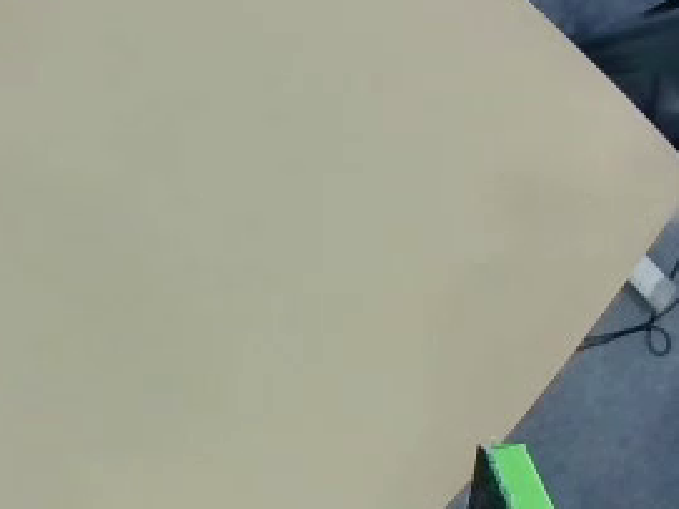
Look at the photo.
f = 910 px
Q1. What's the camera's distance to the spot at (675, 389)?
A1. Around 174.8 cm

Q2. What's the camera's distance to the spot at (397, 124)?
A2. Around 68.4 cm

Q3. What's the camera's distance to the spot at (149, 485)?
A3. Around 65.1 cm

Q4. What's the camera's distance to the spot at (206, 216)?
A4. Around 65.7 cm

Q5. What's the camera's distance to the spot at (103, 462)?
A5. Around 64.4 cm

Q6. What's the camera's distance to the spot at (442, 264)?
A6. Around 69.3 cm

